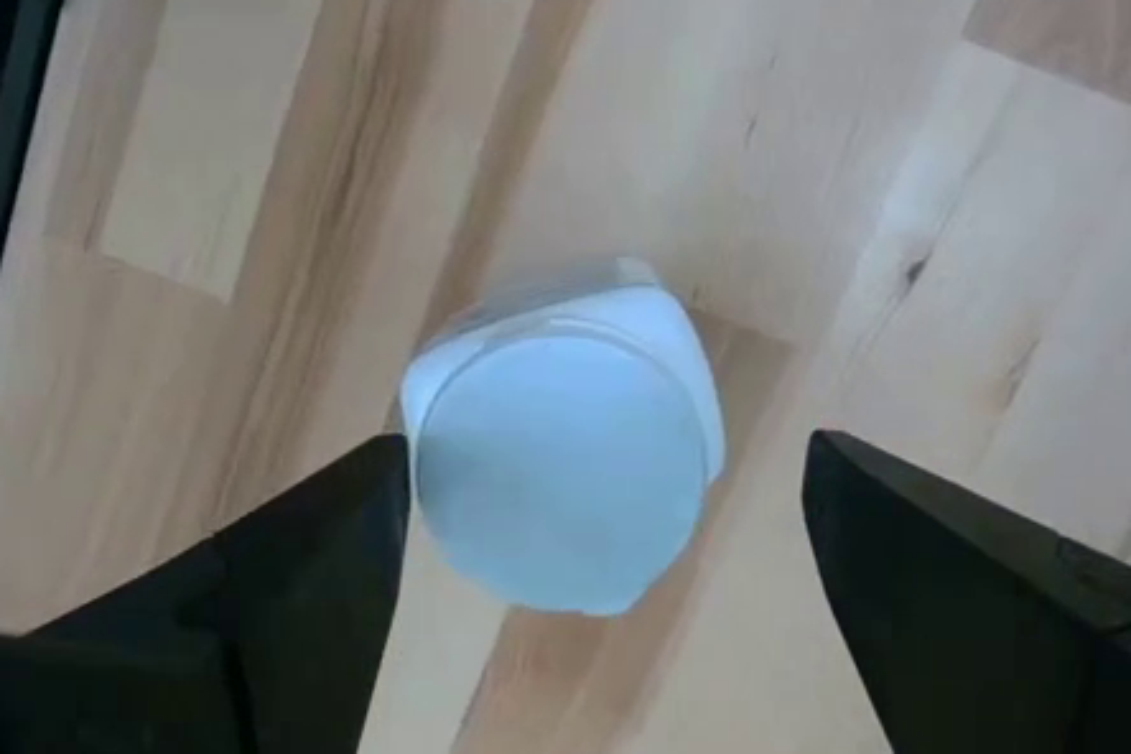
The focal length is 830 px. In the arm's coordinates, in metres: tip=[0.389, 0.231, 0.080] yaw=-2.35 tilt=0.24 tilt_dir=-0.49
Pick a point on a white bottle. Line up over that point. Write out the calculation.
White bottle: at (564, 469)
Spot straight below the gripper: (613, 471)
Gap right in the picture ≈ -0.007 m
Gap up in the picture ≈ 0.001 m
Picture right, in the arm's axes = (cos(yaw), sin(yaw)) = (cos(-2.35), sin(-2.35)) = (-0.703, -0.711)
Picture up, in the arm's axes = (-sin(yaw), cos(yaw)) = (0.711, -0.703)
Move = gap right · picture right + gap up · picture up = -0.007 · (-0.703, -0.711) + 0.001 · (0.711, -0.703) = (0.006, 0.004) m
Goal = tip + move = (0.389, 0.231) + (0.006, 0.004) = (0.395, 0.235) m
Distance to move = √(0.006² + 0.004²) = 0.007 m
Already lined up (within 0.02 m)? 0.007 < 0.02, so yes
